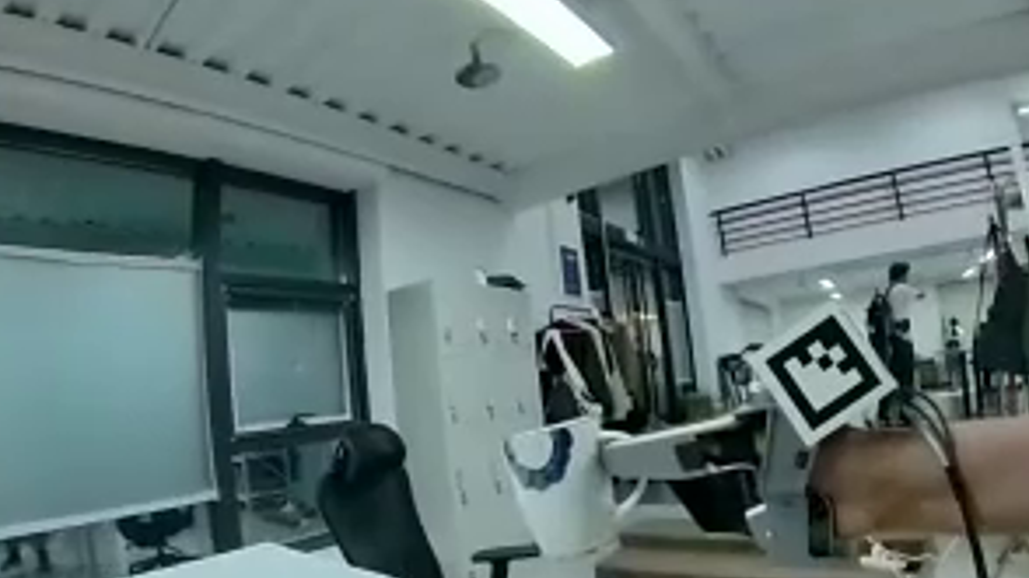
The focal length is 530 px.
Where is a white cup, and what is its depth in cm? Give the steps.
Position in the image: (554, 464)
Opposite edges: (557, 424), (598, 547)
Apparent span = √((598 - 557)² + (547 - 424)²) = 130 px
Real span ≈ 9.5 cm
Distance from the camera = focal length · real span / apparent span = 530 · 9.5 / 130 = 38.7 cm
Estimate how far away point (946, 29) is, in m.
2.519
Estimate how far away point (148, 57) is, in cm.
193.4
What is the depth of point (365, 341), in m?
3.212
